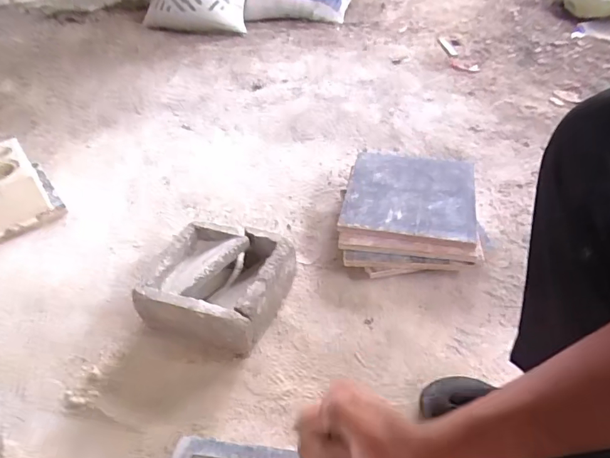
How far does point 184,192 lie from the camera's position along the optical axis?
103.3 centimetres

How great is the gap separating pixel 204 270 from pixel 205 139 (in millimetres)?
535

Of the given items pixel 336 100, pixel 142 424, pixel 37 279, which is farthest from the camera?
pixel 336 100

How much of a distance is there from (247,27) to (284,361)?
1394 mm

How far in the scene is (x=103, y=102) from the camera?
1.299 m

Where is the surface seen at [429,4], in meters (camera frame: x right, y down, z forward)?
(0.568, -1.027, 2.068)

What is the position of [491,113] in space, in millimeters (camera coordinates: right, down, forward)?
(535, -332, 1297)

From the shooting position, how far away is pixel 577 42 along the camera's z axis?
176.8cm

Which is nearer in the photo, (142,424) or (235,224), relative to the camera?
(142,424)

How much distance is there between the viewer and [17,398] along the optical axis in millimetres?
691

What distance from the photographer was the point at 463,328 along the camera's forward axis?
0.778m

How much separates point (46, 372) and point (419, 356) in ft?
1.948

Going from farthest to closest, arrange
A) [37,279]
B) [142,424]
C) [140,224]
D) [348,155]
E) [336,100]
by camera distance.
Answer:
[336,100]
[348,155]
[140,224]
[37,279]
[142,424]

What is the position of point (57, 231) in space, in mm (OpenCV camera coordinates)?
(-496, 6, 917)

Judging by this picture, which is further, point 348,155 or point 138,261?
point 348,155

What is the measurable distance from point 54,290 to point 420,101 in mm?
1065

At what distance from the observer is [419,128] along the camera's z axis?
3.984 ft

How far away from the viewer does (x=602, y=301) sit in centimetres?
43.9

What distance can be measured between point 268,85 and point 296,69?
6.03 inches

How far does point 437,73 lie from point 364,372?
3.775ft

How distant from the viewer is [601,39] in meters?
1.791

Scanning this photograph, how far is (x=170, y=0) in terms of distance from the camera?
1606mm

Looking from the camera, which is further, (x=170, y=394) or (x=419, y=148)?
(x=419, y=148)
